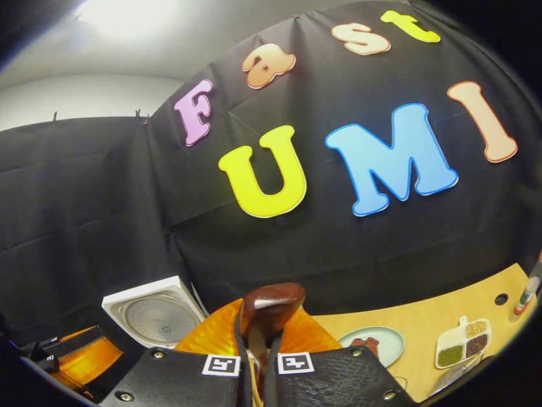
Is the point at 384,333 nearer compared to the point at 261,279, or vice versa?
the point at 384,333

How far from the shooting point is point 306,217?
24.60 inches

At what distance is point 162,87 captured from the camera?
1652mm

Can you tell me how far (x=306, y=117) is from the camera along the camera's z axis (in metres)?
0.583

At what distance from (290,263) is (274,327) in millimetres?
620

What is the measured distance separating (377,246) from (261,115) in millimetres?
598

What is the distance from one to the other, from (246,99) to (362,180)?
51.5cm

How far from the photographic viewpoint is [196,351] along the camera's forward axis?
6.0 cm

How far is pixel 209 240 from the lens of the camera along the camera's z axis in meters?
0.828

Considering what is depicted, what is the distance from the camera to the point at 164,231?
35.58 inches

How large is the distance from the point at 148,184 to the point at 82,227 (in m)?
0.499

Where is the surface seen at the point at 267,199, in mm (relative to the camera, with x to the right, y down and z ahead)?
(-10, -14, 672)

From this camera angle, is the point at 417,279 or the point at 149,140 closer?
the point at 417,279

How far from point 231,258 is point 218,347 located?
75.7cm

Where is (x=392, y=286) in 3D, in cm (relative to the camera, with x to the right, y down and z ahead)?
(37.9, 28.2, 50.9)

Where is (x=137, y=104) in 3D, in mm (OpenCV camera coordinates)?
(-1198, -1057, 1406)

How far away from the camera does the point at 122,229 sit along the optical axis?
87.7cm

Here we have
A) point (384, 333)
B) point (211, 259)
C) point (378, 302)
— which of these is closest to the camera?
point (384, 333)

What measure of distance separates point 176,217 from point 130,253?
35.1 cm

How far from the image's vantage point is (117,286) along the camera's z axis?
0.833m

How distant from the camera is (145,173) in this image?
2.869 ft

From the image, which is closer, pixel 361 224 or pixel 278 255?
pixel 361 224

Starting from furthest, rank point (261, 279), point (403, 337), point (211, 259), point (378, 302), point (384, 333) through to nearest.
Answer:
1. point (211, 259)
2. point (261, 279)
3. point (378, 302)
4. point (384, 333)
5. point (403, 337)
